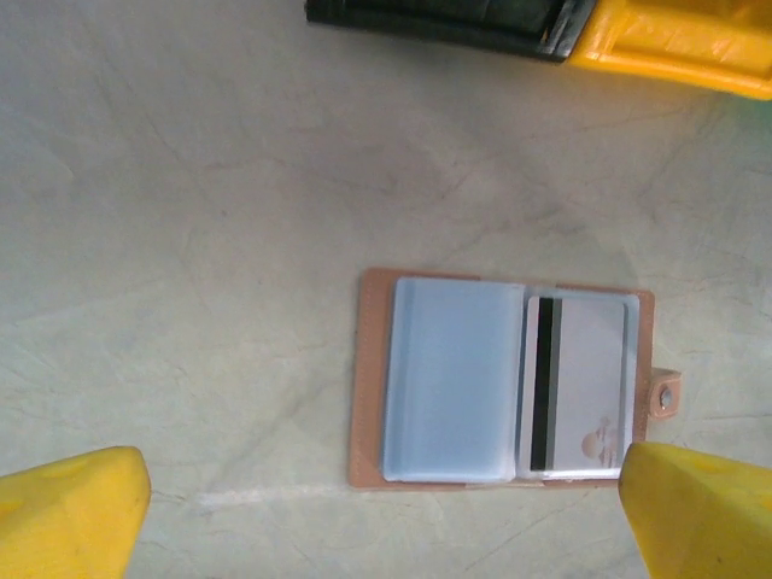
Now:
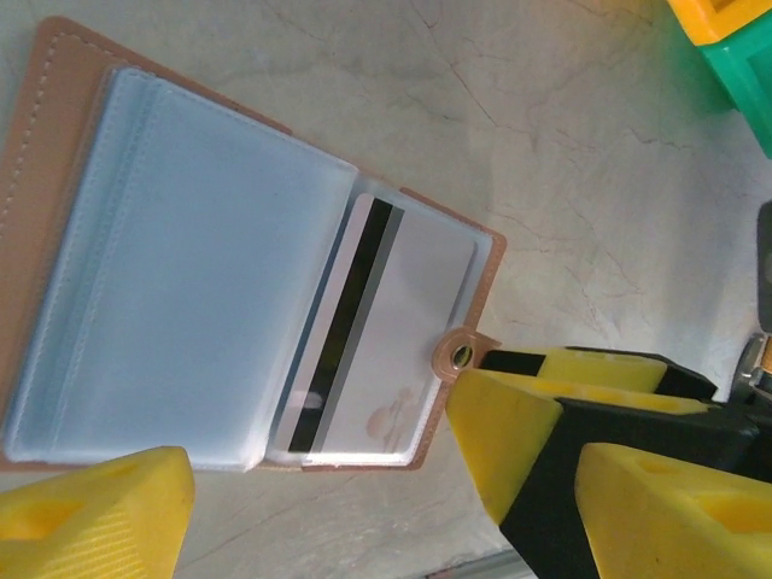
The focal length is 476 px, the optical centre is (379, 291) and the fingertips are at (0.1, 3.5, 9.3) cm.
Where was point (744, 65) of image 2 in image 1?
out of view
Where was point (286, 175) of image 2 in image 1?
[484, 303]
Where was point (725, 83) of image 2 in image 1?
out of view
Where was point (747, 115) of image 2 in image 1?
out of view
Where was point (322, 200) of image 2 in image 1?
[508, 310]
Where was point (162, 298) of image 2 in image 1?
[438, 386]
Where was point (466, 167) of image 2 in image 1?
[601, 254]
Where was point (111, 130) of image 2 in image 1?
[399, 310]
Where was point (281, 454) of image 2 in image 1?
[526, 472]
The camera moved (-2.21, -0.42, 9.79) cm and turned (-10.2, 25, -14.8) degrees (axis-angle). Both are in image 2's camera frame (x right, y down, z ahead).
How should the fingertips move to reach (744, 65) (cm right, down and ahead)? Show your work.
Match in image 1: out of view, so can't triangulate
Estimated depth: about 20.3 cm
Right of the camera: about 15.8 cm
Down from the camera: about -9.7 cm
Offset = (right, down, depth) - fingertips = (15.8, -9.7, 20.3) - (0.1, 3.5, 9.3) = (15.7, -13.2, 11.0) cm
Between the fingers? no
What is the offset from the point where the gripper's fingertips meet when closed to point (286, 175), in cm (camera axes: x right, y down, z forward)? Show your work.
Match in image 1: (484, 303)
Lens distortion: small
With the camera's turn undone = (484, 303) rotated by (10.2, -25, 14.8) degrees = (279, 217)
Shift in y = 217 - 175 = 42 px
Pixels from centre = 217 - 291 = -74 px
Depth = (focal length * move down - pixels from centre * move ahead) / shift = (476 * (-0.42) - (-74) * 9.79) / 42 = (-199.92 - (-724.46)) / 42 = 524.54 / 42 = 12.5 cm
Right of the camera = (x - centre x) * depth / focal length = (286 - 379) * 12.5 / 476 = -2.4 cm
Down from the camera = (y - centre y) * depth / focal length = (175 - 291) * 12.5 / 476 = -3.0 cm
Offset = (right, down, depth) - fingertips = (-2.4, -3.0, 12.5) - (0.1, 3.5, 9.3) = (-2.5, -6.5, 3.2) cm
Between the fingers? no
